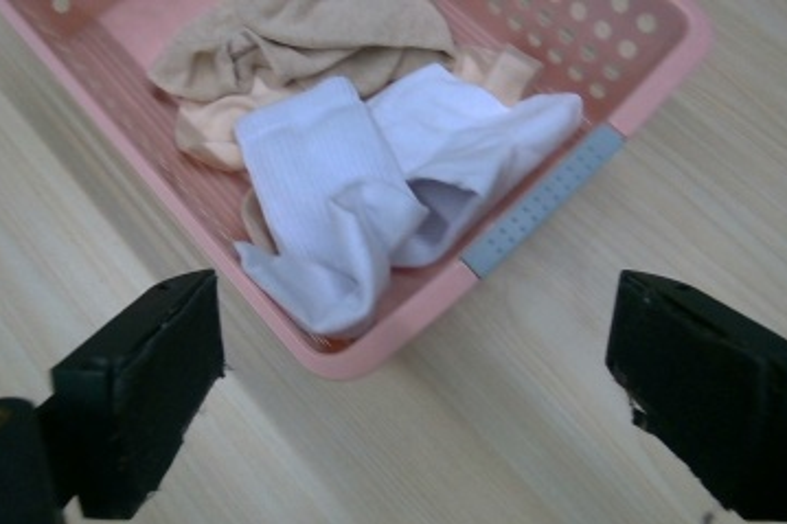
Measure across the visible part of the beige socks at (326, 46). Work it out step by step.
Real span ≈ 16.6 cm
Edges: (160, 53), (451, 41)
Span in the image = sqrt((451 - 160)^2 + (53 - 41)^2) = 291 px
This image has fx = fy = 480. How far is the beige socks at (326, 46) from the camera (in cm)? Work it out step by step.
Distance = focal length * real span / span in the image = 480 * 16.6 / 291 = 27.4 cm
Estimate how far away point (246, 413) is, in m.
0.236
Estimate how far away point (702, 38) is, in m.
0.188
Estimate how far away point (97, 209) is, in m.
0.269
